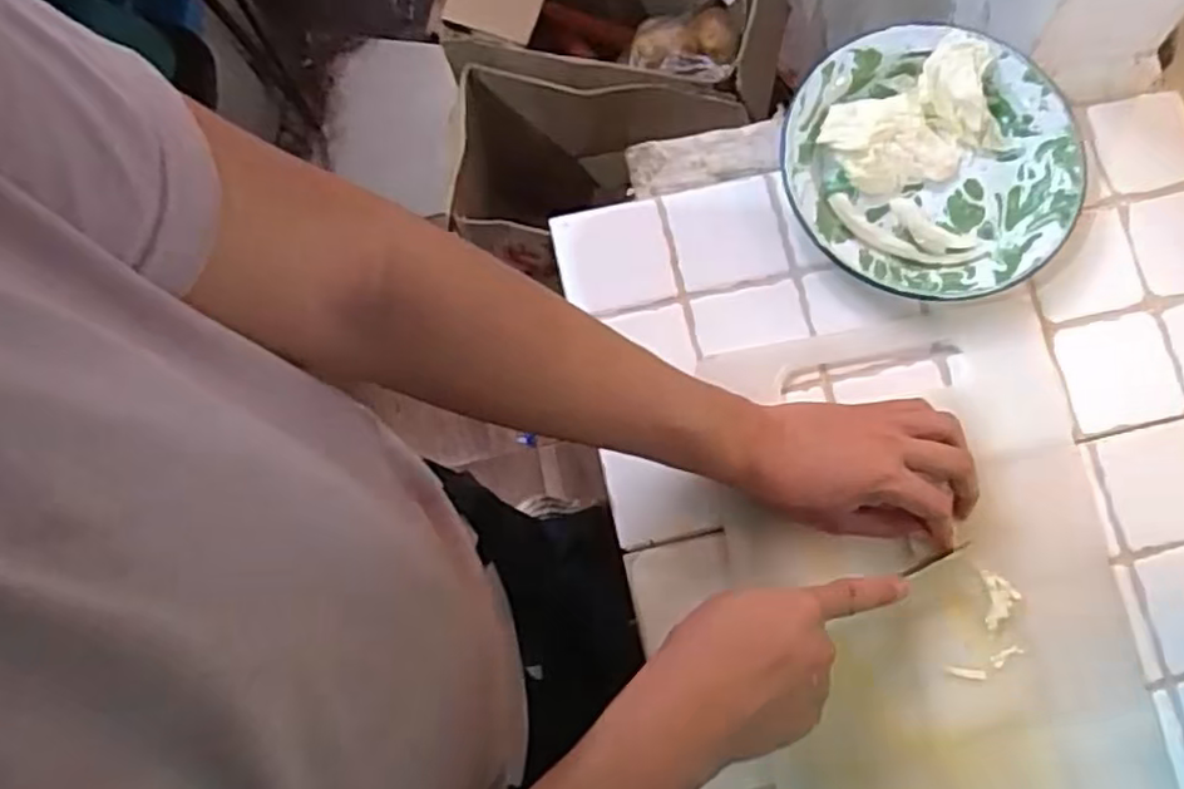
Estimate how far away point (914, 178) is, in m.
0.569
